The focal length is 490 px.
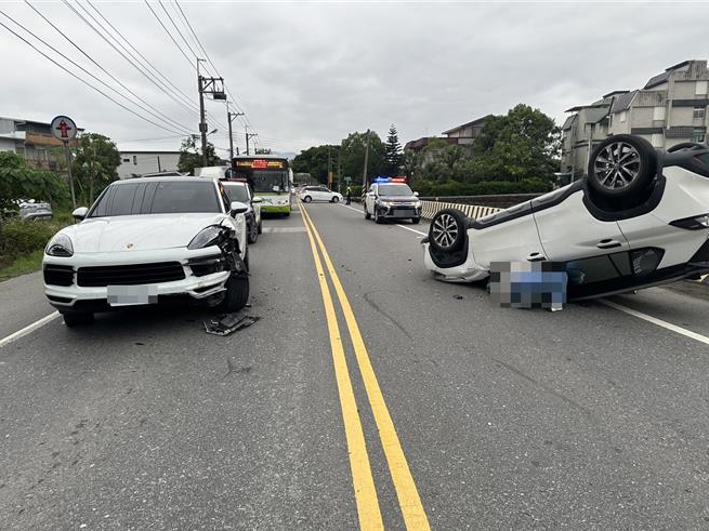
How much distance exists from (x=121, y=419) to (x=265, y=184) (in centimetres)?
2167

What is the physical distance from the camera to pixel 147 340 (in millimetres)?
5177

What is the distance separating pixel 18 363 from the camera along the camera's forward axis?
4.66 metres

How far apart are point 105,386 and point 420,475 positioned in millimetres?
2759

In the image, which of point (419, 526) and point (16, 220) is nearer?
point (419, 526)

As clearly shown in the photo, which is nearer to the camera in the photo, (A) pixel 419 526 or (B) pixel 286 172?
(A) pixel 419 526

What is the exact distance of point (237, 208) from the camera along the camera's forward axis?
7162 mm

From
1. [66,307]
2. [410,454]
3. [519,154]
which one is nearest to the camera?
[410,454]

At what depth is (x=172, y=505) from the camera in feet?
8.42

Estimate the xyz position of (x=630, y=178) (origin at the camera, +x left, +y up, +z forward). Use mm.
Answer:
(-2960, 928, 5269)

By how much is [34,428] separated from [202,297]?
1.99m

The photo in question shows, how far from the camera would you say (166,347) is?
4.95 m

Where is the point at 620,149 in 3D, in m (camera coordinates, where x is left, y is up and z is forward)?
(-2.90, 1.26, 5.35)

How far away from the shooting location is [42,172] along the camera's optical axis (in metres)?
11.7

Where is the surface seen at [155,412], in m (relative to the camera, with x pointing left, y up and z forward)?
(1.47, -1.09, 3.62)

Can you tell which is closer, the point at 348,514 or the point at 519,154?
the point at 348,514

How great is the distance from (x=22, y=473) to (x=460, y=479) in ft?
8.39

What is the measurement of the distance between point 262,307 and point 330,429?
3418mm

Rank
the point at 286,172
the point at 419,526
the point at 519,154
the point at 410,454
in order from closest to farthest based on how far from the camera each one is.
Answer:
the point at 419,526 → the point at 410,454 → the point at 286,172 → the point at 519,154

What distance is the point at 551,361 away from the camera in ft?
14.9

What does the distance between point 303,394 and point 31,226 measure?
40.5 ft

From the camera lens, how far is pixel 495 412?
11.7 feet

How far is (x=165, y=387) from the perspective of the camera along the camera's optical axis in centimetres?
404
